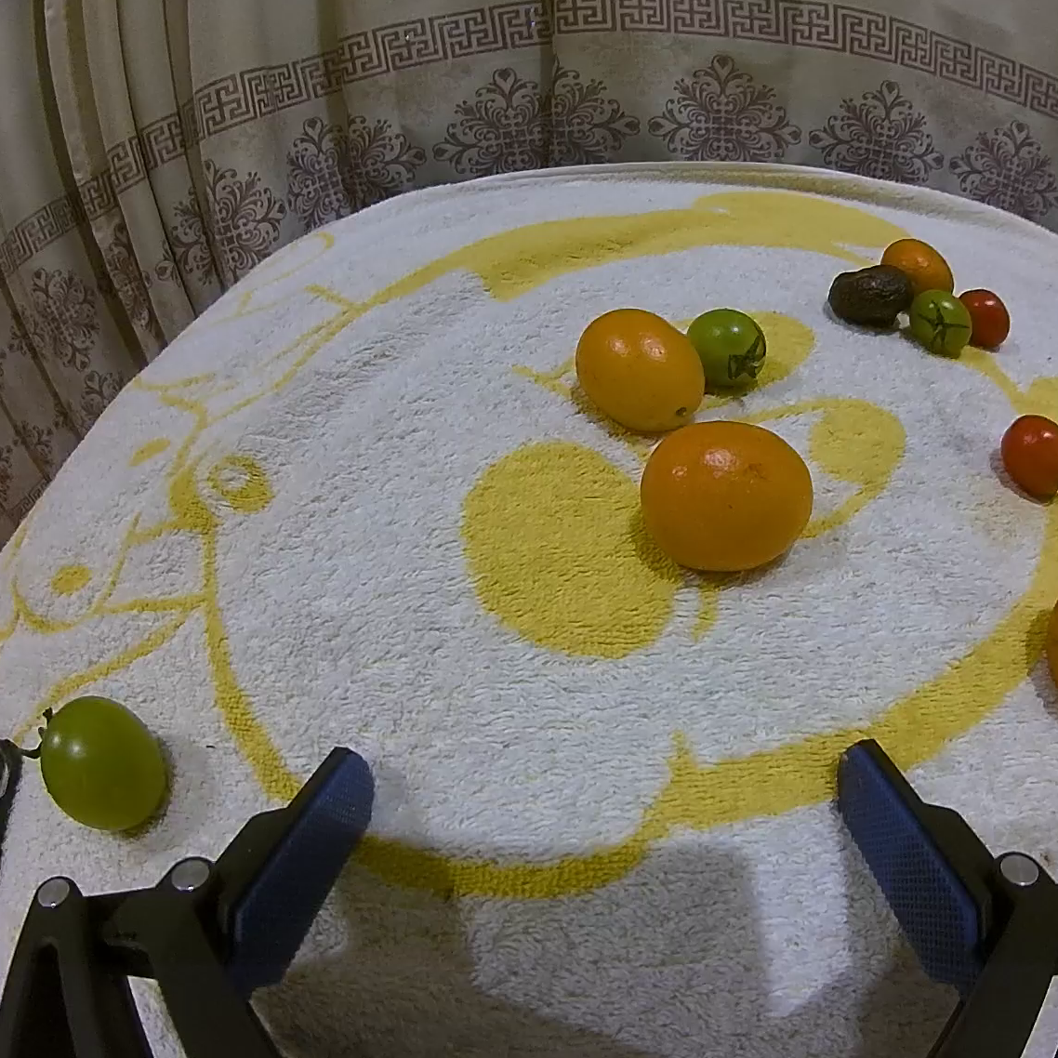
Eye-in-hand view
To reach the green fruit at (x=936, y=316), does the orange at (x=725, y=493) need to go left or right, judging by the image?
right
which way does the green fruit at (x=936, y=316) need to move to get to the green tomato at (x=730, y=346)? left or right?
left
Hey, can you tell me if the orange at (x=725, y=493) is wider than 3 in?
no
quick depth q: does the orange at (x=725, y=493) need to go farther from the cam or closer to the cam to get to the green fruit at (x=936, y=316)?
farther
To head to the orange at (x=725, y=493), should the green fruit at (x=936, y=316) move down or up in the image?
down
